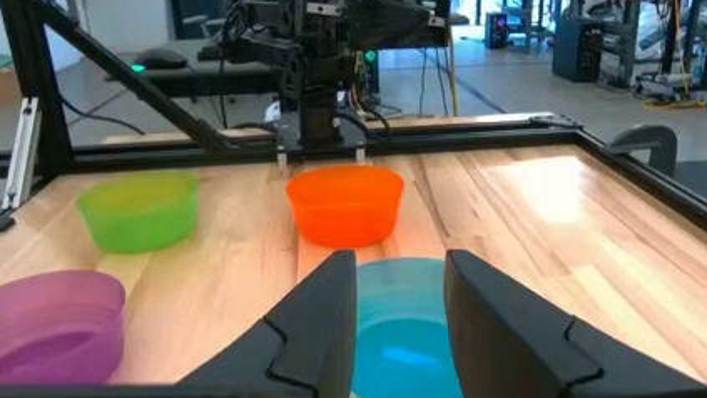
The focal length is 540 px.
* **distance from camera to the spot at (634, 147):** 27.7 inches
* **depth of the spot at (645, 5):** 159.1 inches
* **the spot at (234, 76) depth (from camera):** 44.0 inches
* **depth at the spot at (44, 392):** 1.4 inches
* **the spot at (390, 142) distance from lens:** 30.5 inches
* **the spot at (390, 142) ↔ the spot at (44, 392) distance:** 29.4 inches
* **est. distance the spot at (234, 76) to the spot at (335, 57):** 19.4 inches
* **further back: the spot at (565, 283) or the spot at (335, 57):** The spot at (335, 57)
